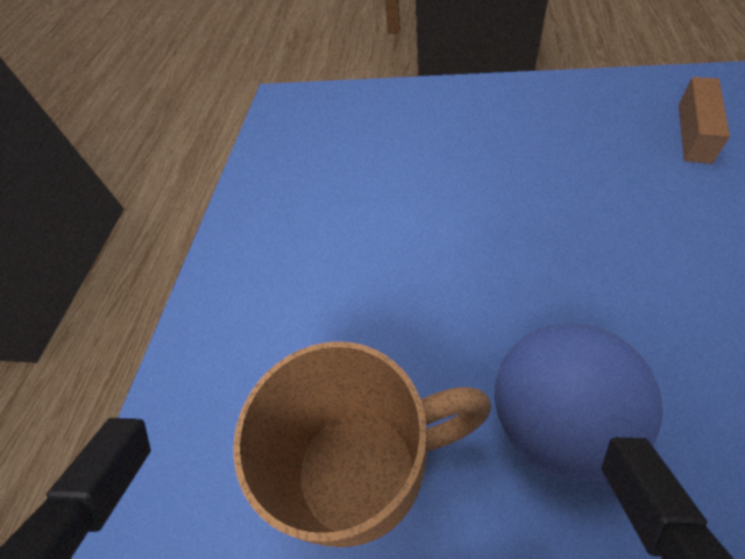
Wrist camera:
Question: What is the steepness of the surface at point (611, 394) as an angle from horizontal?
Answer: 21°

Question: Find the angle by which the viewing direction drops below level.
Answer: 55°

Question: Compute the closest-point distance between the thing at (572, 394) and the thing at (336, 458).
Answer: 4mm

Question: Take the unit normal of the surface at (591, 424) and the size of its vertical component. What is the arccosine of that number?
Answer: 36°

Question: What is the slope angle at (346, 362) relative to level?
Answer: 89°

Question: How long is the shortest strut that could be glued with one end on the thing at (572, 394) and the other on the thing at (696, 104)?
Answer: 184mm

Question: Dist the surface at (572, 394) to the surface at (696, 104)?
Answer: 263mm

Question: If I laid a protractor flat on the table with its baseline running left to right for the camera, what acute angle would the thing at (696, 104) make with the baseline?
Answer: 73°

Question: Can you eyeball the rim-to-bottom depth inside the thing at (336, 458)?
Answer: 68mm

